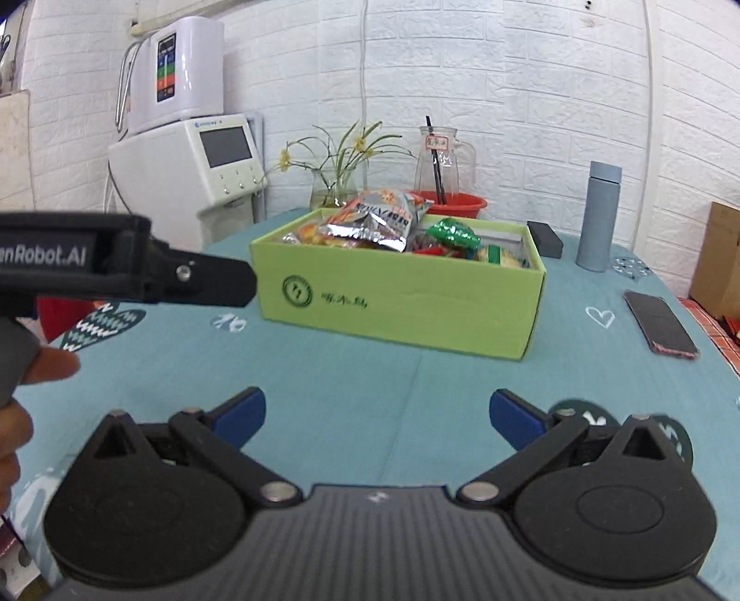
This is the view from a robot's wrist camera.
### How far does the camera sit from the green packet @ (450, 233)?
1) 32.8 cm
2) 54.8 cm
1)

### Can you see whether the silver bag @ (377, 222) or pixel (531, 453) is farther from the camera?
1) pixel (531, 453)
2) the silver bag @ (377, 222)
2)

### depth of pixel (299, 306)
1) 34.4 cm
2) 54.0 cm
1)

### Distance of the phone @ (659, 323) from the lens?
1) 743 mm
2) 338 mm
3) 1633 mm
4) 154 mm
2)

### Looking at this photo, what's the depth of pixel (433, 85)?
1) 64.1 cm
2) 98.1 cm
1)

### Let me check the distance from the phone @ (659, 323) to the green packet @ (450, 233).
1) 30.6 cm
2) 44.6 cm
1)

